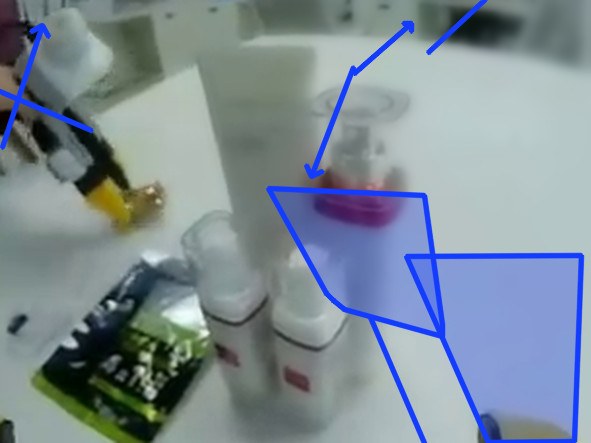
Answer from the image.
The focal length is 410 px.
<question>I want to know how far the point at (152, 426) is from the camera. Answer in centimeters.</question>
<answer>around 21.7 centimetres</answer>
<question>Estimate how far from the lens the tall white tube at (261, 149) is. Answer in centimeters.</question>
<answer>around 18.9 centimetres</answer>
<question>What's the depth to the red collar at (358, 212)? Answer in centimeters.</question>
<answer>around 17.2 centimetres</answer>
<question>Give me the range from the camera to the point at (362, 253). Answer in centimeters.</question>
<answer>around 18.0 centimetres</answer>
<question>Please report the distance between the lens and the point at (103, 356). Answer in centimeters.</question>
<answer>around 26.1 centimetres</answer>
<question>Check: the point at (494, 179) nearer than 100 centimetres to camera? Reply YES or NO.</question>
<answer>YES</answer>
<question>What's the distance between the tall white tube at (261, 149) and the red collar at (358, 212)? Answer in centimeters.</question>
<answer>around 5.5 centimetres</answer>
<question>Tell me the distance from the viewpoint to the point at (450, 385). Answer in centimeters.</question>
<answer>around 23.2 centimetres</answer>
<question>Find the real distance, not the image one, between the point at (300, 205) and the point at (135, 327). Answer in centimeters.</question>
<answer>around 17.3 centimetres</answer>
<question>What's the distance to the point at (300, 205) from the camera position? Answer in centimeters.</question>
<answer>around 19.3 centimetres</answer>
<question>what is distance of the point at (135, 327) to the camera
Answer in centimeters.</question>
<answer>around 28.2 centimetres</answer>
